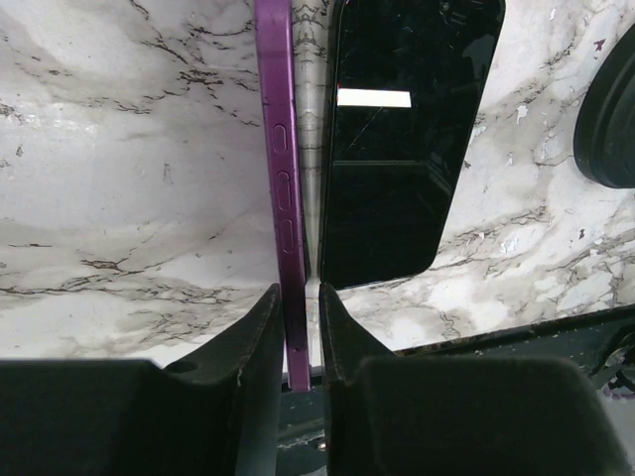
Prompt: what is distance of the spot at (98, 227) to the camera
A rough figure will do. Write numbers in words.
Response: Sixteen centimetres.

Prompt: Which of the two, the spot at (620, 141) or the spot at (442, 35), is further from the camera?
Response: The spot at (620, 141).

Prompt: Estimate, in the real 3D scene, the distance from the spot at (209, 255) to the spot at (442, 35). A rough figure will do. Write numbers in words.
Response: Fourteen centimetres.

